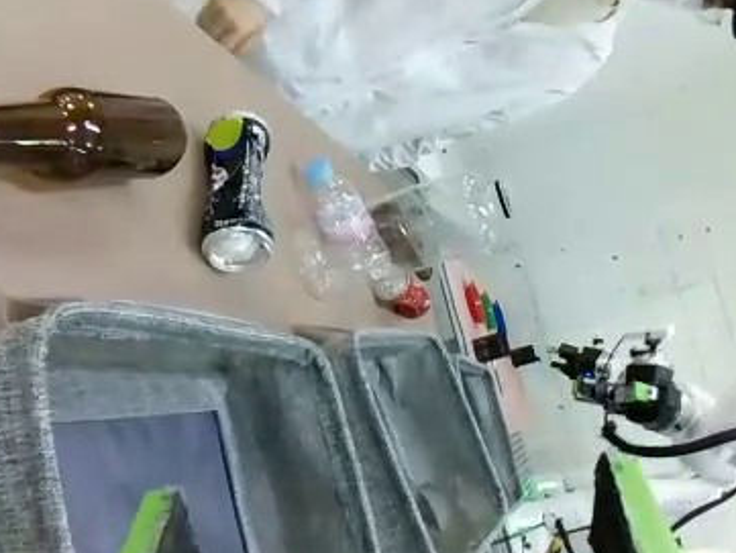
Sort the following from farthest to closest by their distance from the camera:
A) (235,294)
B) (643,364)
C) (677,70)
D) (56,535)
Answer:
1. (677,70)
2. (643,364)
3. (235,294)
4. (56,535)

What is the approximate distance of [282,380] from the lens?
505 mm

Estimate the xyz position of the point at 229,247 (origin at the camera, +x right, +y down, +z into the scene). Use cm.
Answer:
(-10.3, -2.1, 54.4)

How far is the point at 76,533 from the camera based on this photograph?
33.0 cm

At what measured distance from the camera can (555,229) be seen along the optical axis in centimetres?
362.6

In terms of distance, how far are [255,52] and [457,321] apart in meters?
1.296

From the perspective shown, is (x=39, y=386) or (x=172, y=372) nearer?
(x=39, y=386)

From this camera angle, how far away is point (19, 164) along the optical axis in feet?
1.128

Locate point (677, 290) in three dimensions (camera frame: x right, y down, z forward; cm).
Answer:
(150.9, 6.4, 339.6)

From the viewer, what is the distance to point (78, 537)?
1.086 feet

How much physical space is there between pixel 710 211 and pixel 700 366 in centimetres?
75.7

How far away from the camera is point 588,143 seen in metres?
3.571

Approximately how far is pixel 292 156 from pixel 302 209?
0.224 feet

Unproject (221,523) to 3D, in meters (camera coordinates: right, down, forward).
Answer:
(-0.096, 0.162, 0.461)

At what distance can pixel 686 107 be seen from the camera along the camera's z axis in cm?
339.3

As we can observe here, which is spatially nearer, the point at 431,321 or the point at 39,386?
the point at 39,386

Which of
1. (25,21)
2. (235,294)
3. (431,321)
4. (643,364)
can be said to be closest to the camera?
(25,21)

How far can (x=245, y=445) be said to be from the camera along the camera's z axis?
0.504 meters

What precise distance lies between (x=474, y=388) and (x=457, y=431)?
1.082 feet

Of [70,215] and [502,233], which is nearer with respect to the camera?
[70,215]

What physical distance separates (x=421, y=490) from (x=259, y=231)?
407 millimetres

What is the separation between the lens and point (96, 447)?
0.368 meters

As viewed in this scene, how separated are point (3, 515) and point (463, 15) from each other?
860 mm
